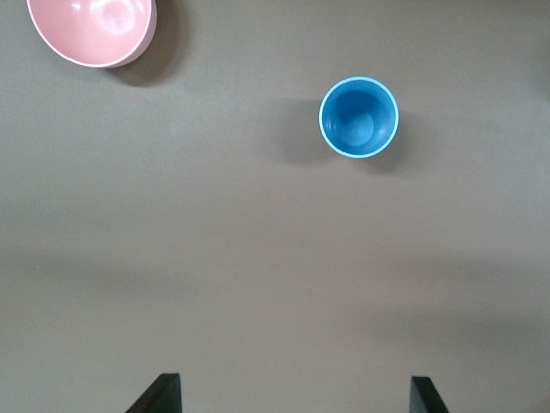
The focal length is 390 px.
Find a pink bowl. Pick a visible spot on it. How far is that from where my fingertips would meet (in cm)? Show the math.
Where the fingertips would meet: pixel (299, 385), depth: about 16.4 cm
Pink bowl: pixel (92, 28), depth: about 46.1 cm
Forward = object depth - fingertip depth = 46.1 - 16.4 = 29.7 cm
Right of the fingertips: about -26.7 cm
Down from the fingertips: about -31.6 cm
Total distance = sqrt(forward^2 + right^2 + down^2) = sqrt(29.7^2 + (-26.7)^2 + (-31.6)^2) = 50.9 cm
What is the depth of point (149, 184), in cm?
51.0
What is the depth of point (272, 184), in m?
0.51
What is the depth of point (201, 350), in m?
0.56
